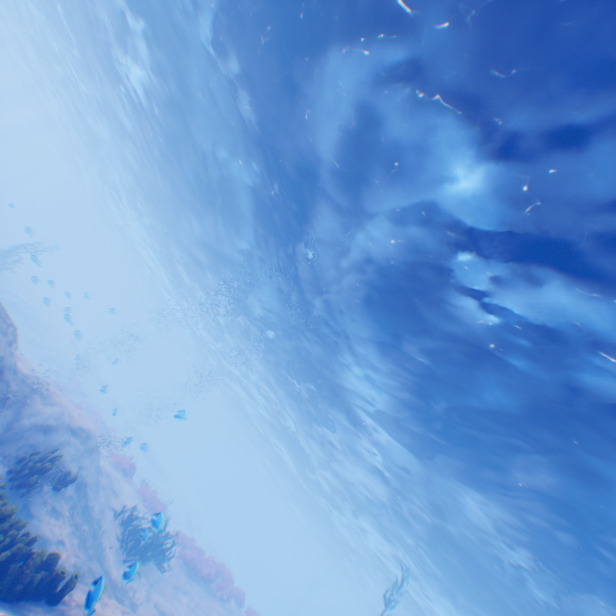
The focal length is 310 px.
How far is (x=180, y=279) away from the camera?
113 feet

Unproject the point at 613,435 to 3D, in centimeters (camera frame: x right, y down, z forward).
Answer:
(772, 322, 778)

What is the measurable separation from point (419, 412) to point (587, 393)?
21.3 feet

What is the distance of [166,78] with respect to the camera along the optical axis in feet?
51.1

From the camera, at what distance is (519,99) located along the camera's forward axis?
19.8 feet

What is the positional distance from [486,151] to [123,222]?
47.6 metres

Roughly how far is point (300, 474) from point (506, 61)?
40117mm

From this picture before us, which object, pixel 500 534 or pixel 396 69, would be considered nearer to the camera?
pixel 396 69

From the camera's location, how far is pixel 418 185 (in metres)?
8.41

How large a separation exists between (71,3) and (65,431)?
26.7 m

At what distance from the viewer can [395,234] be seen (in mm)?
9766

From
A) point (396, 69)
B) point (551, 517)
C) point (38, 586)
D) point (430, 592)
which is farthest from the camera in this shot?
point (430, 592)

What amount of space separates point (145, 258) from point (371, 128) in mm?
43005

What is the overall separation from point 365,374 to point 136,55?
21.0 m

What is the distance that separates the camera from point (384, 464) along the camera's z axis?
18453 millimetres

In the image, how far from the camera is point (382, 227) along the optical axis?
10.0 meters

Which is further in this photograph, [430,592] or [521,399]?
[430,592]

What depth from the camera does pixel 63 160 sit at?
57.9m

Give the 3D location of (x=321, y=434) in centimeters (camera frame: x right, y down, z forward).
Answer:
(110, 997, 2425)

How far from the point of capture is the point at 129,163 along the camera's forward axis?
89.6 feet

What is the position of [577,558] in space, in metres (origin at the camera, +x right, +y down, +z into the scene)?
(9.35, 8.69, 10.67)

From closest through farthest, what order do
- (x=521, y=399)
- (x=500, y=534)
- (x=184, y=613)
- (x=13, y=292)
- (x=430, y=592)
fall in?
(x=521, y=399) → (x=184, y=613) → (x=500, y=534) → (x=430, y=592) → (x=13, y=292)

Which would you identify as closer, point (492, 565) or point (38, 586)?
point (38, 586)
